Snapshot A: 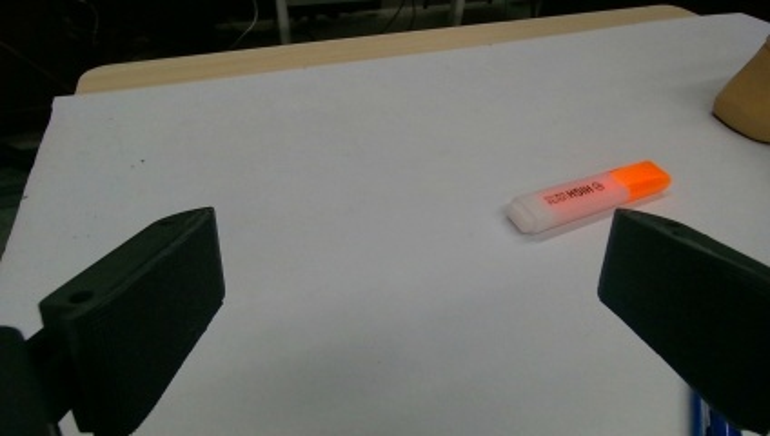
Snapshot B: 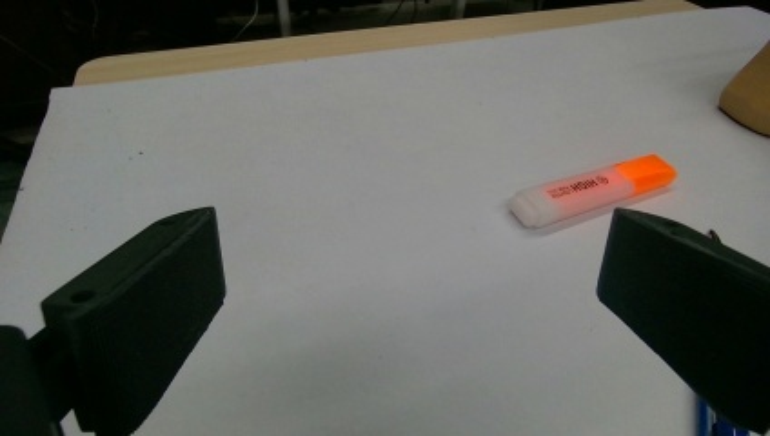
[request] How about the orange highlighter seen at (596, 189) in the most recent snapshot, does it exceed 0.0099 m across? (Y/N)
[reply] Y
